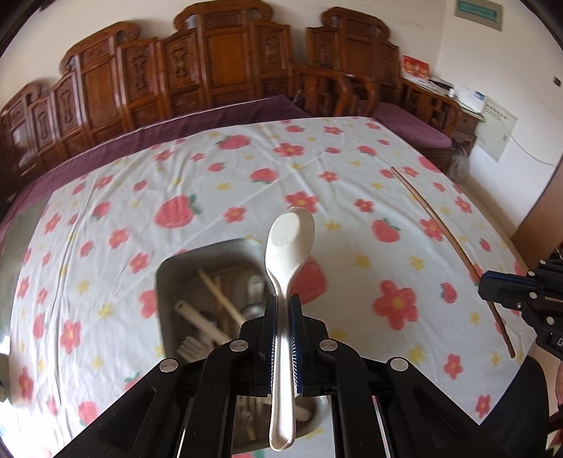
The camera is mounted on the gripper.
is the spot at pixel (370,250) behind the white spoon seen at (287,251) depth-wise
Yes

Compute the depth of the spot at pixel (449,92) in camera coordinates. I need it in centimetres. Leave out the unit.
114.7

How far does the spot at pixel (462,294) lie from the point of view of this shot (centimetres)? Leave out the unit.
25.6

